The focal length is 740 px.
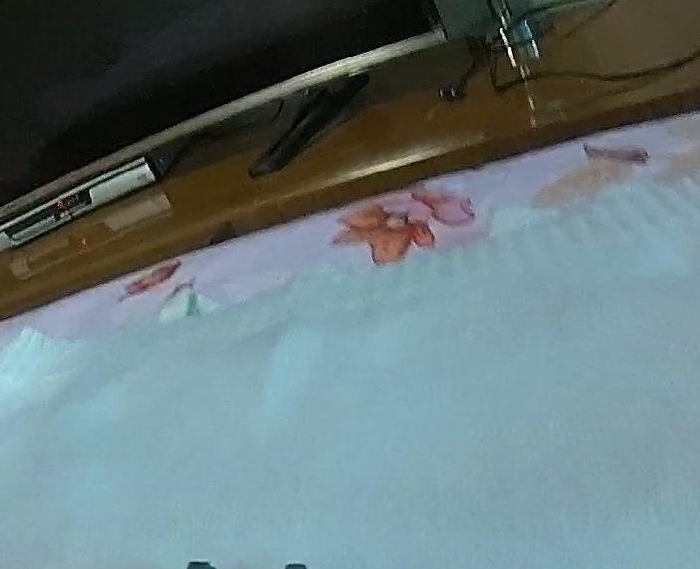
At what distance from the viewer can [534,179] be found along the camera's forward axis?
320mm

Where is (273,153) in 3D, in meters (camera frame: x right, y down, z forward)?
(-0.079, -0.141, 0.780)

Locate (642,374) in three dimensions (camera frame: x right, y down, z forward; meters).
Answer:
(0.082, 0.022, 0.193)

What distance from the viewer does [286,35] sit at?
2.587 ft

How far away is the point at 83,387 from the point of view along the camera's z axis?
316 millimetres

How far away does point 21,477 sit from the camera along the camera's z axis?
27.1 centimetres

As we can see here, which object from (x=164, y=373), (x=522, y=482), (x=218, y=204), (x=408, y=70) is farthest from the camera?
(x=408, y=70)

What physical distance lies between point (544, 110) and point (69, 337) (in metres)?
0.470

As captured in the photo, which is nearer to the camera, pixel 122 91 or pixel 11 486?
pixel 11 486

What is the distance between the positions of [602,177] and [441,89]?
0.526 metres

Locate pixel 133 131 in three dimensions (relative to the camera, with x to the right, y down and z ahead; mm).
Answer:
(-259, -194, 870)

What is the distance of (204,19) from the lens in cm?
78.7

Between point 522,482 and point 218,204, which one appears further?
point 218,204

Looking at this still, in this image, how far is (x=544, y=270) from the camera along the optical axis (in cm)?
25.6

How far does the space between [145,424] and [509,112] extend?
1.700ft

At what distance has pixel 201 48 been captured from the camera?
805 mm

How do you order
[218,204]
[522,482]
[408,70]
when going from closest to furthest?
[522,482], [218,204], [408,70]

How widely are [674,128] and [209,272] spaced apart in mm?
241

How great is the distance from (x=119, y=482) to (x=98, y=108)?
71.6 cm

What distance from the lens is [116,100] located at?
850 mm

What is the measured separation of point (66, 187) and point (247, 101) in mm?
280

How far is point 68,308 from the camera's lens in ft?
1.358
